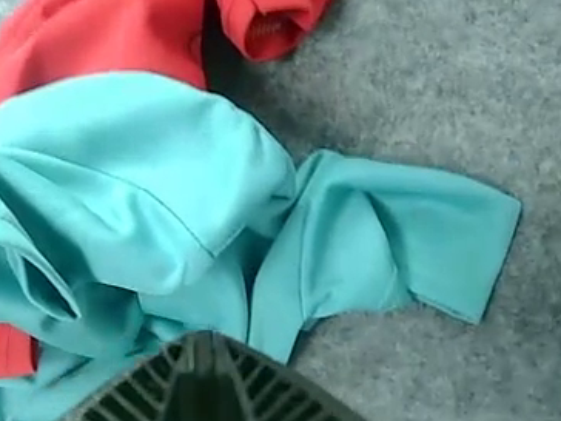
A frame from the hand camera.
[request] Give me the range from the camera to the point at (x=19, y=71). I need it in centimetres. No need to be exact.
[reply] 26
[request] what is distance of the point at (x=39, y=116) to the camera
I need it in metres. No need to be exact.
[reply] 0.24
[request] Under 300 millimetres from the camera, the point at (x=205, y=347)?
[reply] yes
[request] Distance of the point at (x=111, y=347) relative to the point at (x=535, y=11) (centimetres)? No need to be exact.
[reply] 24
